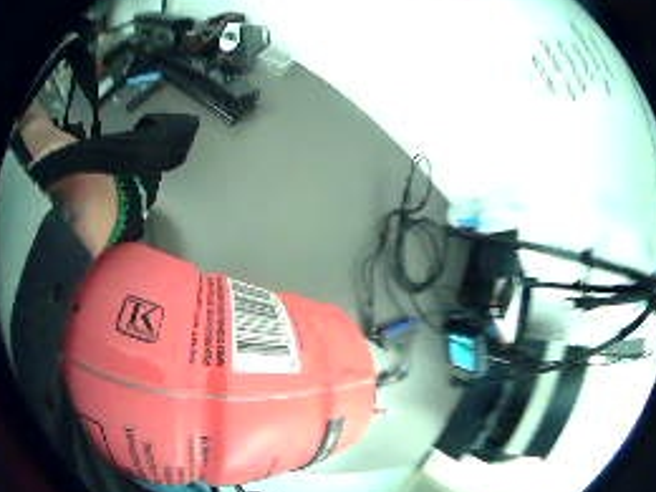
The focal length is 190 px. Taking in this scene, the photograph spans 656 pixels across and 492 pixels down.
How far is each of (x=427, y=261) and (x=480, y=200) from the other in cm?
22.3

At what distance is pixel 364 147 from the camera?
359 millimetres

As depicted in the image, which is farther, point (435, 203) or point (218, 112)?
point (435, 203)

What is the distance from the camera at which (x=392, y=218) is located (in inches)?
14.56

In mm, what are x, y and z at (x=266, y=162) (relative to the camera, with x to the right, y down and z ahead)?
(-96, -129, 274)

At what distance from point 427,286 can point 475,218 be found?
0.741 feet

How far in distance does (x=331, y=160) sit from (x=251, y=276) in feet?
0.778

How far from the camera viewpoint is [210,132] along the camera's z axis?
9.33 inches

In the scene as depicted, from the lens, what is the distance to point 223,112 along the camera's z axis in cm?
23.7

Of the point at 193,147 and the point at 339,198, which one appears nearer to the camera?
the point at 193,147

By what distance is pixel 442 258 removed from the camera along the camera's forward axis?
1.446 feet

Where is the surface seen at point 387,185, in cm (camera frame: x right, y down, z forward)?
(12.3, -12.7, 37.8)

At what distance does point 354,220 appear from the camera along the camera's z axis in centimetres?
33.9

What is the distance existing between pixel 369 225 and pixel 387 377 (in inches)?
12.72

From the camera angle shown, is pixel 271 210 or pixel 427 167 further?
pixel 427 167

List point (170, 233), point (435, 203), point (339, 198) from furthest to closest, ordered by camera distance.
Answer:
point (435, 203), point (339, 198), point (170, 233)

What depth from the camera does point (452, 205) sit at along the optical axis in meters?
0.457

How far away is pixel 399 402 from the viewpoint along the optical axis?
36.0 centimetres

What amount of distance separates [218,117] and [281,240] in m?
0.229

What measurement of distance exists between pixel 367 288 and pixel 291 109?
0.355m

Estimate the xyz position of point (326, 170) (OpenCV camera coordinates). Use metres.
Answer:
(-0.003, -0.132, 0.319)

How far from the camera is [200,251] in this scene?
229 mm

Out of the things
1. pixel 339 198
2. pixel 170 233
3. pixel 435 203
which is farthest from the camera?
pixel 435 203
